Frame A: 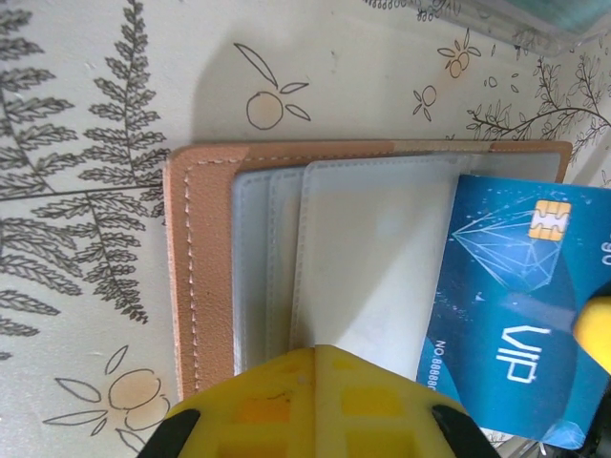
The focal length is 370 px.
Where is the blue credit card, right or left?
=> right
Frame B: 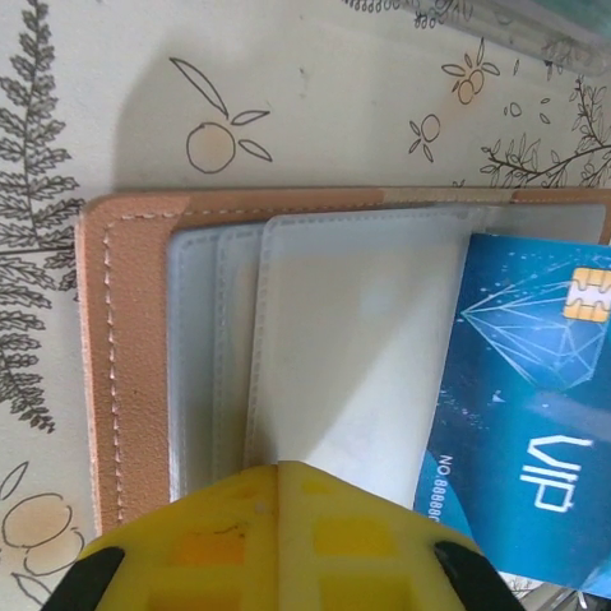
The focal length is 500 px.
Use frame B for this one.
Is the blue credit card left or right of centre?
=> right
